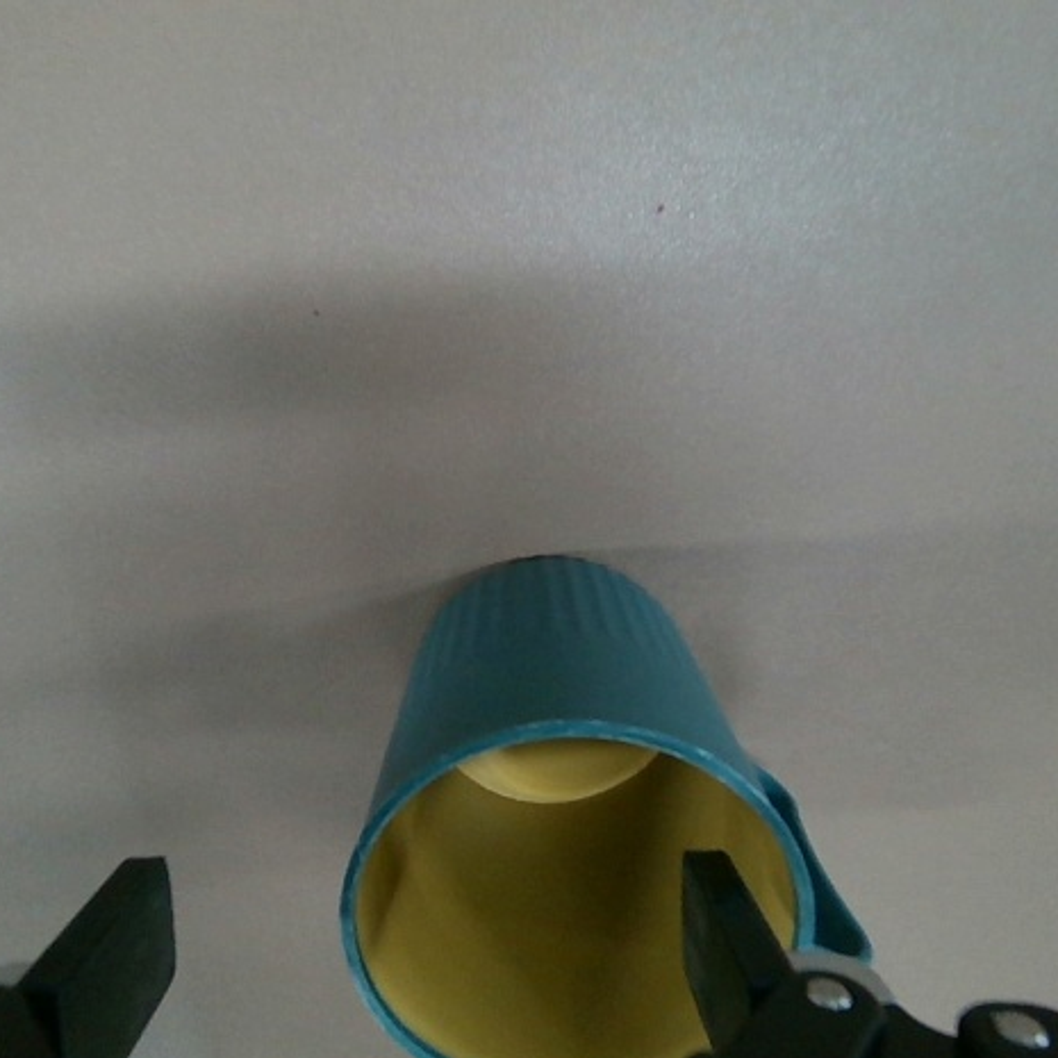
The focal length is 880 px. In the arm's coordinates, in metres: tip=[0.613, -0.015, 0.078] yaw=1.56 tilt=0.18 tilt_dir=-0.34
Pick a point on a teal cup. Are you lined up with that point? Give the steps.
Teal cup: at (563, 756)
Where the gripper would land: (461, 681)
Error right in the picture ≈ 0.028 m
Error up in the picture ≈ -0.022 m
Picture right, in the arm's axes = (cos(yaw), sin(yaw)) = (cos(1.56), sin(1.56)) = (0.011, 1.000)
Picture up, in the arm's axes = (-sin(yaw), cos(yaw)) = (-1.000, 0.011)
Move = error right * picture right + error up * picture up = 0.028 * (0.011, 1.000) + (-0.022) * (-1.000, 0.011) = (0.022, 0.028) m
Goal = tip + move = (0.613, -0.015) + (0.022, 0.028) = (0.635, 0.013) m
Length of the move = sqrt(0.022^2 + 0.028^2) = 0.036 m
Lined up (within 0.02 m)? 0.036 >= 0.02, so no
